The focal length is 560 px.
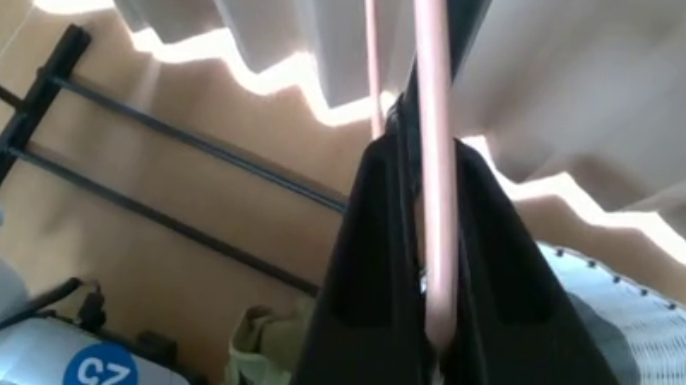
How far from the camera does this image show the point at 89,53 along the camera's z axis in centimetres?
109.6

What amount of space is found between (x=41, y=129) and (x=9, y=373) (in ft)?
1.689

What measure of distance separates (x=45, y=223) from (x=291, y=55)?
1.796ft

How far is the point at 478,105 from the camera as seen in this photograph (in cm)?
94.7

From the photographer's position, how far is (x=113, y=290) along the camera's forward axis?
1028 mm

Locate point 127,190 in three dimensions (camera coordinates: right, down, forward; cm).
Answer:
(-39.8, -0.4, 105.5)

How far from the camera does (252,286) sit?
3.350ft

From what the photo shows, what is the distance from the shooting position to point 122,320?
101.8 cm

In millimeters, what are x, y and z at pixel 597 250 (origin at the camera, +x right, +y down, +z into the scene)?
(485, 111, 1030)

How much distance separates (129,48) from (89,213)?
32.3 cm

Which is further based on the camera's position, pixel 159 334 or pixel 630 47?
pixel 159 334

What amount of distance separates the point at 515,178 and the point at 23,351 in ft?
2.777

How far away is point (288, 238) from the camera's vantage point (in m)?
1.034

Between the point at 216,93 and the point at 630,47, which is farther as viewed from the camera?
the point at 216,93

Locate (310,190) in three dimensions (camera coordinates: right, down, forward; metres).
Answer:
(-0.059, -0.004, 1.038)

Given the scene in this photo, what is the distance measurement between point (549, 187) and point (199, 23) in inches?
28.20

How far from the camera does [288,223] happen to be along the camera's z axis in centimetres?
103.9

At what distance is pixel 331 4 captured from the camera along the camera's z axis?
0.745 m

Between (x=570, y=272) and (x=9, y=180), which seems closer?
(x=570, y=272)

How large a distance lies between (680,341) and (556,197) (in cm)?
45.2

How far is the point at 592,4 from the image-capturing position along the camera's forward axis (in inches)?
23.75
